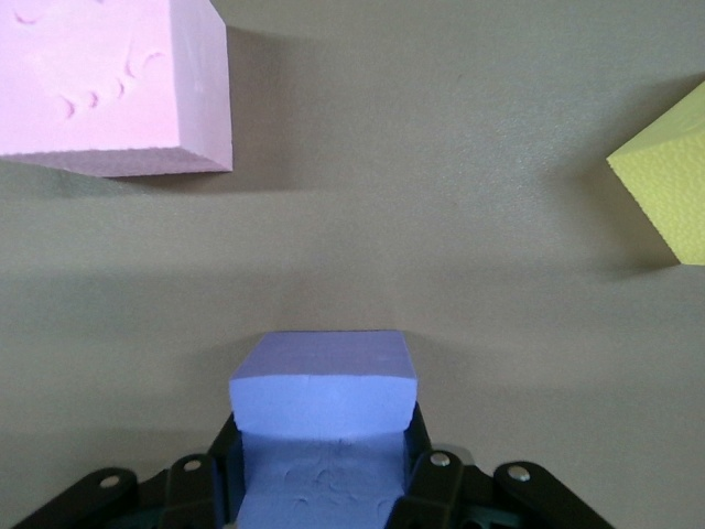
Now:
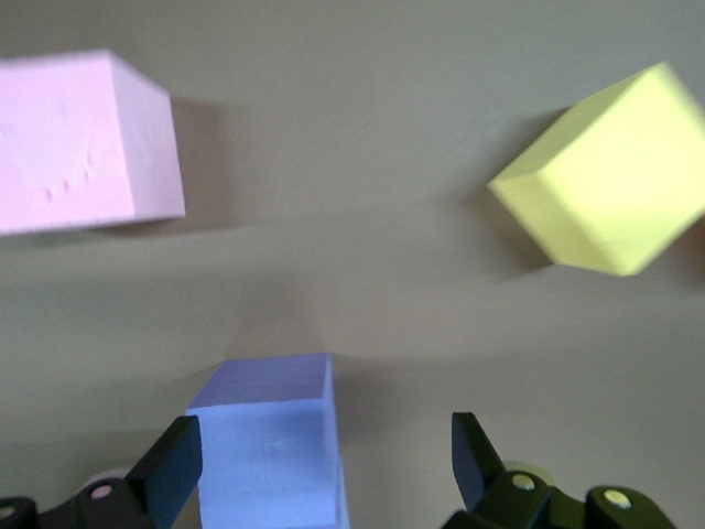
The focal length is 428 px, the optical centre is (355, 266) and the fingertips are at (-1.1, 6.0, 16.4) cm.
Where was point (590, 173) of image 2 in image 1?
out of view
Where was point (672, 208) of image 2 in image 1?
out of view
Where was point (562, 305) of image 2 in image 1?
[686, 317]
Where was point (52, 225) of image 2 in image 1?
[71, 150]
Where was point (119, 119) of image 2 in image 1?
[170, 16]
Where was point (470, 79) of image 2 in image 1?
[592, 30]
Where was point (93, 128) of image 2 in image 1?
[137, 25]
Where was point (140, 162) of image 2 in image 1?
[190, 82]
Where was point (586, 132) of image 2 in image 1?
out of view
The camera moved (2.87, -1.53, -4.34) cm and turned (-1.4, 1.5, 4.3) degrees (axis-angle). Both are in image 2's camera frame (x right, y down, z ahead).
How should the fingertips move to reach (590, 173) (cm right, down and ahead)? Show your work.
Match in image 1: out of view, so can't triangulate
Depth ≈ 17.3 cm
Right of the camera = (x - centre x) × depth / focal length = (590 - 355) × 17.3 / 428 = 9.5 cm
Down from the camera = (y - centre y) × depth / focal length = (173 - 266) × 17.3 / 428 = -3.8 cm
Offset = (right, down, depth) - fingertips = (9.5, -3.8, 17.3) - (-1.1, 6.0, 16.4) = (10.6, -9.8, 0.9) cm
Between the fingers? no
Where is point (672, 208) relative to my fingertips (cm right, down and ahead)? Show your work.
Match in image 1: out of view, so can't triangulate
Depth ≈ 17.5 cm
Right of the camera ≈ 13.2 cm
Down from the camera ≈ -2.4 cm
Offset = (right, down, depth) - fingertips = (13.2, -2.4, 17.5) - (-1.1, 6.0, 16.4) = (14.3, -8.4, 1.1) cm
Between the fingers? no
